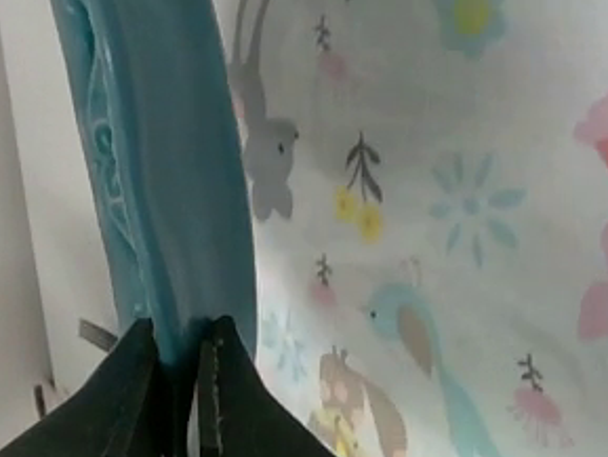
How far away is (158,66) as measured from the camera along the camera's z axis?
0.458 ft

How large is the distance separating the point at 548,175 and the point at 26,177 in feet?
1.95

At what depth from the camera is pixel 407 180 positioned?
286mm

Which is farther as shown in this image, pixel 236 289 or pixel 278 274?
pixel 278 274

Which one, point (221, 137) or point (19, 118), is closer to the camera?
point (221, 137)

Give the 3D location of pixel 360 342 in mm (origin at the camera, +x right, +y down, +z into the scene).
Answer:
(22, 45, 337)

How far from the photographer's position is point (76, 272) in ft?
2.20

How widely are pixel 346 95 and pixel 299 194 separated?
0.190 feet

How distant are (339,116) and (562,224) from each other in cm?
10.0

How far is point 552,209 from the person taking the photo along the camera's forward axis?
237 mm

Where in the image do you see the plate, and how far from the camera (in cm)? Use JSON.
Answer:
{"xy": [148, 135], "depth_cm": 13.6}

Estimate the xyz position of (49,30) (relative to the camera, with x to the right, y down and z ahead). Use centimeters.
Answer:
(-18.4, -14.3, 58.6)

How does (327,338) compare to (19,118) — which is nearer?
(327,338)

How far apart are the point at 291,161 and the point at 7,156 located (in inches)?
19.71

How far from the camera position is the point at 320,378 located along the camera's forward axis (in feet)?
1.22

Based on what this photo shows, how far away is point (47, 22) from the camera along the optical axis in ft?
1.92

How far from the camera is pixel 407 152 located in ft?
0.93

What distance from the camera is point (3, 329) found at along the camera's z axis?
32.06 inches
